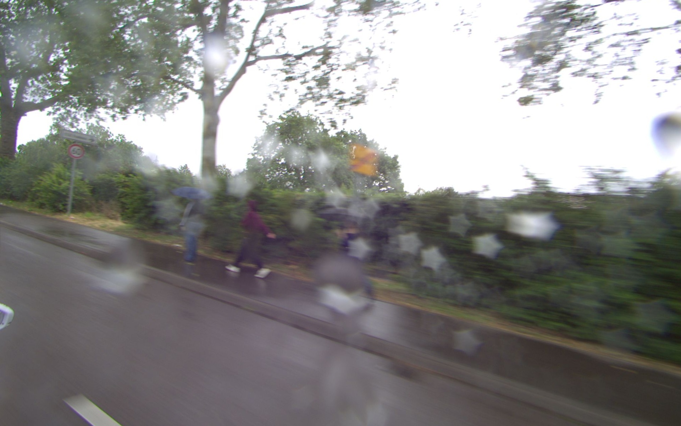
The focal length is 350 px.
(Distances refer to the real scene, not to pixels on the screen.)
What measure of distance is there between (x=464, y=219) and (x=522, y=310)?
201 cm

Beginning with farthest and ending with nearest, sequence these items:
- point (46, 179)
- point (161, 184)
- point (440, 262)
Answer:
point (46, 179) → point (161, 184) → point (440, 262)

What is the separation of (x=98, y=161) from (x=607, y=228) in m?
28.3

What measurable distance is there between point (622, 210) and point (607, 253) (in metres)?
0.72

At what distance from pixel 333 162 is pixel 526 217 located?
39.4m

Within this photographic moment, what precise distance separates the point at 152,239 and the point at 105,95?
724 cm

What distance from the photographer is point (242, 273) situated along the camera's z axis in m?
8.00

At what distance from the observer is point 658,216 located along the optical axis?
17.9ft

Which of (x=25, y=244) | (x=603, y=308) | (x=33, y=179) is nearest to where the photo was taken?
(x=603, y=308)

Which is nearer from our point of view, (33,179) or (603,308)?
(603,308)

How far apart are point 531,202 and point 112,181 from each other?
24.4 m

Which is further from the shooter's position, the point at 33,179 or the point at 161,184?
the point at 33,179

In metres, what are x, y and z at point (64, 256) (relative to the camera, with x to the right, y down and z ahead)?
(-6.29, 0.73, 7.94)

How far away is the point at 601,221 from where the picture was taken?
535 cm

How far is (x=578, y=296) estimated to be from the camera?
5.68m

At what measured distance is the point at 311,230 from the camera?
8769 mm

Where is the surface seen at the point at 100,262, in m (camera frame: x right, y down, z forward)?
(-5.36, 0.85, 7.78)

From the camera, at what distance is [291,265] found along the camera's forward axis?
8.72 metres

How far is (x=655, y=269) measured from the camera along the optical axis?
5.22 m

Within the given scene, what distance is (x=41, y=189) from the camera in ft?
53.3

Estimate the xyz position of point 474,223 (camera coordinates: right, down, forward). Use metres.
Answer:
(2.47, 0.02, 6.54)

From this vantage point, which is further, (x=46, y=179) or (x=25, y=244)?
(x=46, y=179)

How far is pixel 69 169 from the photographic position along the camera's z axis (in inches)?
704
